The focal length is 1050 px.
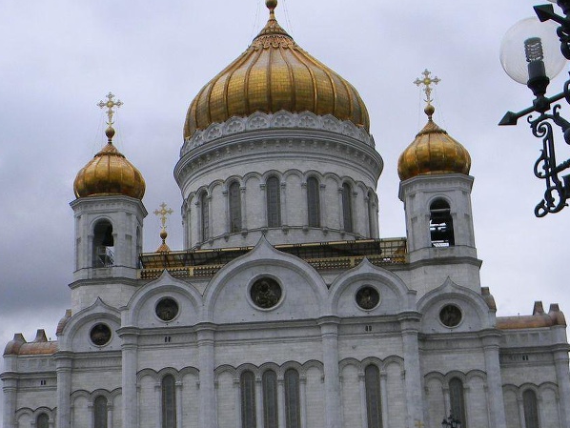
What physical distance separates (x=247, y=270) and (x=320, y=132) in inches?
407

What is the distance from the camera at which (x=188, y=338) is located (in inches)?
1666

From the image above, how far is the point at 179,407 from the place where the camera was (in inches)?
1629

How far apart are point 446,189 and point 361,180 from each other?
619 cm

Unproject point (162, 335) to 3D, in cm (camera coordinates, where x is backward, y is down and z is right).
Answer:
(-4246, 493, -500)

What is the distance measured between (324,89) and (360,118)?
2583 mm

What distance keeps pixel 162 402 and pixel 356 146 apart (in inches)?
677

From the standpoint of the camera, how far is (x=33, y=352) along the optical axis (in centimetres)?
4538

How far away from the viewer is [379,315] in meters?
42.3

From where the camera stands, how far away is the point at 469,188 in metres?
47.6

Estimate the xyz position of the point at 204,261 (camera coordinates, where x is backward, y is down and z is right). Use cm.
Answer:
(-4778, 218, -368)

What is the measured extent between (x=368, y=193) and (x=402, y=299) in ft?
37.3

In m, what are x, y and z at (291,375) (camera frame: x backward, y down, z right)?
(-41.76, 6.46, 0.24)

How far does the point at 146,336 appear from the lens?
42.5 meters

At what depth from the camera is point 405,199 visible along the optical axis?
48.0 meters

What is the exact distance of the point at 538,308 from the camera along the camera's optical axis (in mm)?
45883

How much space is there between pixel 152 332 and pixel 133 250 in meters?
6.40

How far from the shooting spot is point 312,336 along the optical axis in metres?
42.2
